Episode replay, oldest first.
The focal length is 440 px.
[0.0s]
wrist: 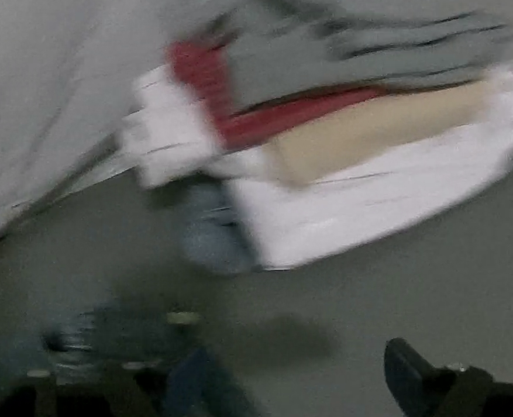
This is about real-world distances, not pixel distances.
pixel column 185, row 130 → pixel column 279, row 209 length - 0.09 m
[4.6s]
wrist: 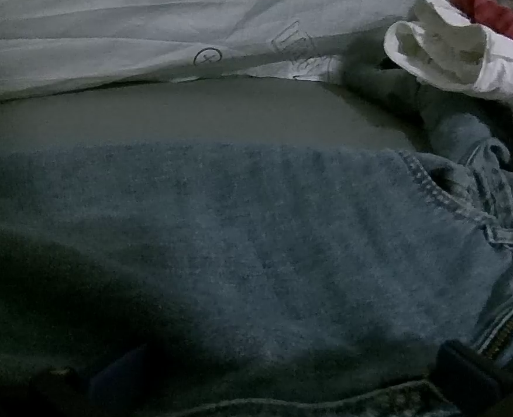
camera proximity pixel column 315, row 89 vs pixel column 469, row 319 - Pixel column 469, row 319
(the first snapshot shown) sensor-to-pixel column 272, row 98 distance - 0.26 m
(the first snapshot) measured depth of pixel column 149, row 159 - 0.30 m
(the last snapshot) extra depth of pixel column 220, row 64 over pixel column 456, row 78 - 0.10 m
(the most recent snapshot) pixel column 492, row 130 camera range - 0.32 m
